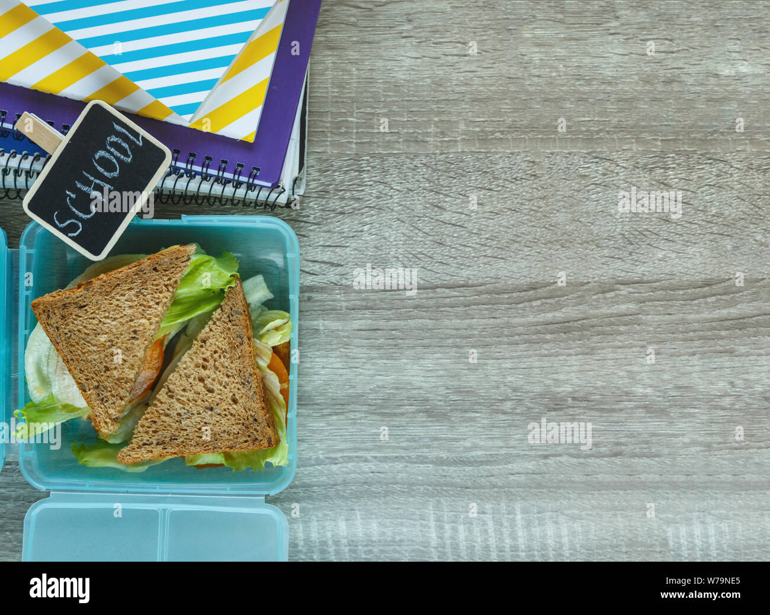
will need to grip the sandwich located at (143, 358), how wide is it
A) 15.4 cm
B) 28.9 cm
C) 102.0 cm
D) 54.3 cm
A)
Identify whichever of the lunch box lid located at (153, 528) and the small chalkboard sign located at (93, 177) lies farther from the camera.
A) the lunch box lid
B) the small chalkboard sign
A)
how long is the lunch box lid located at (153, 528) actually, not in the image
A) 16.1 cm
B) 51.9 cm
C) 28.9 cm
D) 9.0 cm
A)
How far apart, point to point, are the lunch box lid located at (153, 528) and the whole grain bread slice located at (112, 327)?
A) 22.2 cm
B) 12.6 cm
B)
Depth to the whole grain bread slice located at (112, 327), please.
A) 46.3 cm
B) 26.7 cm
A)
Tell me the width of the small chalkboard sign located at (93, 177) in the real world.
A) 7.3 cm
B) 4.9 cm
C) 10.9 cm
A)
